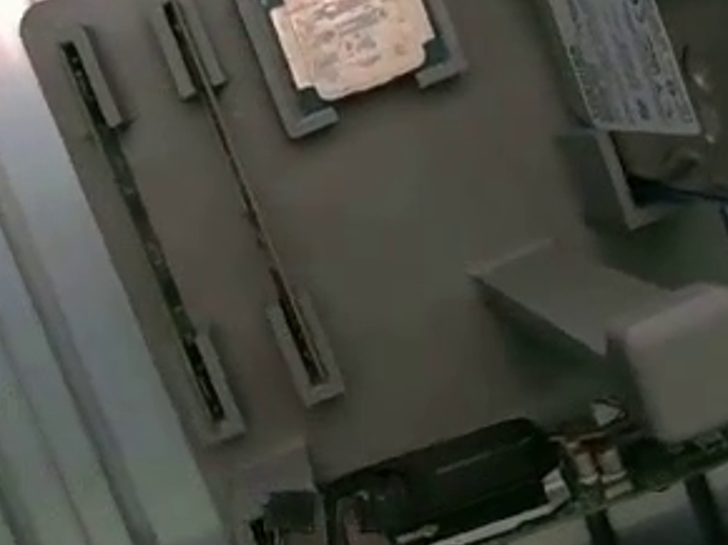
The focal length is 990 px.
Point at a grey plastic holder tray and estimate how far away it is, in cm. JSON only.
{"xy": [310, 254], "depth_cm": 34.8}
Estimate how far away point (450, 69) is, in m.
0.334
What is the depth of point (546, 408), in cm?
35.3
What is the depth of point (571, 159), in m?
0.345
